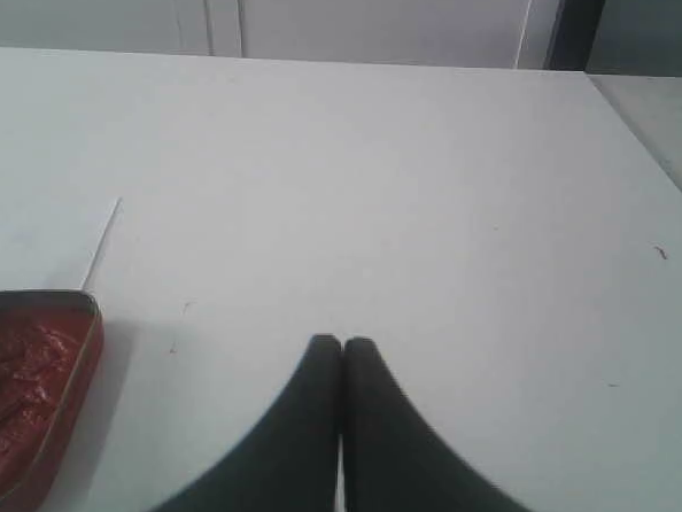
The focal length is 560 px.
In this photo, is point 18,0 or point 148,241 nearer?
point 148,241

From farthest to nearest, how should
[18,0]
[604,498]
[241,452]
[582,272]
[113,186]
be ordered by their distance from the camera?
1. [18,0]
2. [113,186]
3. [582,272]
4. [604,498]
5. [241,452]

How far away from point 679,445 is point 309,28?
2.001 feet

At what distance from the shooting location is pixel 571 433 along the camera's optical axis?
286 mm

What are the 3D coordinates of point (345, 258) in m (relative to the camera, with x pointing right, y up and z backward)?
(0.003, -0.002, -0.389)

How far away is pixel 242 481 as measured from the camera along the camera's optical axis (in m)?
0.069

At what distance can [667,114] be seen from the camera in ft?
1.814

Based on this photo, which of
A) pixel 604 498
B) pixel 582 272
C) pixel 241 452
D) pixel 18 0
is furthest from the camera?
pixel 18 0

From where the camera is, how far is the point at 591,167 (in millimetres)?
473

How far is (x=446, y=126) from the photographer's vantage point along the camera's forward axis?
0.533 metres

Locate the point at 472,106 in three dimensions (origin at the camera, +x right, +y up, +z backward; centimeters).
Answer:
(13.3, 15.1, -56.5)

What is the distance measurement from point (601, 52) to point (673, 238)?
0.451 m

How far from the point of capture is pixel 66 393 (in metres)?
0.280

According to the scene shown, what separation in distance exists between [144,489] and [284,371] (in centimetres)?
8.9

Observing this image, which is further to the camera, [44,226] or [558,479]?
[44,226]

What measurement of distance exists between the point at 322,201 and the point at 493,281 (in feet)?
0.485

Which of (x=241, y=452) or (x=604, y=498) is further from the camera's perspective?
(x=604, y=498)

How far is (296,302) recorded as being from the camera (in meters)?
0.361

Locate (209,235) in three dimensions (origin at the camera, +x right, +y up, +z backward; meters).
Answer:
(-0.096, 0.015, -0.412)

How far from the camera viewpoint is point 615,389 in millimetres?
304

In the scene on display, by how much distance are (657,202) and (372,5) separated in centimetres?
42.8

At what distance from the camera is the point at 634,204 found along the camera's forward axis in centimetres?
43.0

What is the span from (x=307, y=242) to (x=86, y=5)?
51.7 cm
